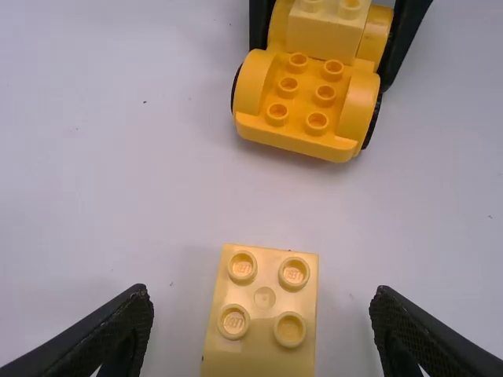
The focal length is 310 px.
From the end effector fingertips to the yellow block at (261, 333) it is 0.4in.
